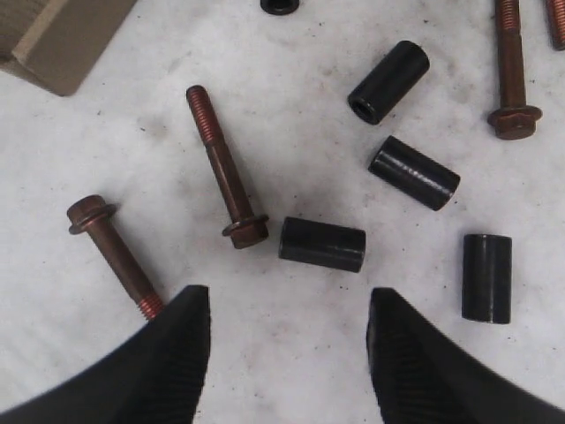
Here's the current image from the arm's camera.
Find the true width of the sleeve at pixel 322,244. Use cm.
1.7 centimeters
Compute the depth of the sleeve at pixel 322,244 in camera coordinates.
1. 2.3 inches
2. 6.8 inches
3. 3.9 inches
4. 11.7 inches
2
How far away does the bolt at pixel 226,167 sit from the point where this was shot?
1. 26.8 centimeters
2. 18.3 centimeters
2
